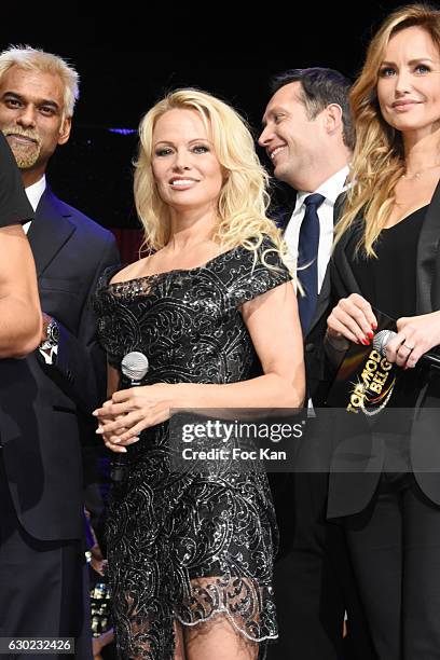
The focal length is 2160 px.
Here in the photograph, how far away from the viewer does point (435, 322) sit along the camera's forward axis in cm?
421

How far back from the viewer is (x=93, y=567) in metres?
6.08

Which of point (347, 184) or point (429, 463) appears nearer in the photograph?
point (429, 463)

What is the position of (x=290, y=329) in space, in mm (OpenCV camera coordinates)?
(154, -1, 4711)

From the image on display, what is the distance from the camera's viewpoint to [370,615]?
439 cm

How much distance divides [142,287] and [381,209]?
0.56m

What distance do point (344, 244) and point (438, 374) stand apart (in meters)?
0.67

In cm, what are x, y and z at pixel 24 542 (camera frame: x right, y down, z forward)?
(-48, 52, 531)

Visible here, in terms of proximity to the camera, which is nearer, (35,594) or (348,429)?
(348,429)

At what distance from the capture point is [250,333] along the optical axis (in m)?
4.72

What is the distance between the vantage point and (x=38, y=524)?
209 inches

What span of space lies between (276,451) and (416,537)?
0.77 meters

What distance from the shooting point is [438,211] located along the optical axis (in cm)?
448

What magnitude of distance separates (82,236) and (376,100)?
47.6 inches

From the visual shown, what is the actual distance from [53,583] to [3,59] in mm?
1862

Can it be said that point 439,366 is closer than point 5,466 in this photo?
Yes

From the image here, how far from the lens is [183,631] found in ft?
14.3

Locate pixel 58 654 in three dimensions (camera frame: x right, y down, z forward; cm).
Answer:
(-40, 81, 538)

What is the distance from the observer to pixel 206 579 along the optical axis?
171 inches

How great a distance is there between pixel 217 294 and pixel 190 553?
0.61 metres

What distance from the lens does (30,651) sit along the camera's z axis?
5.31 m
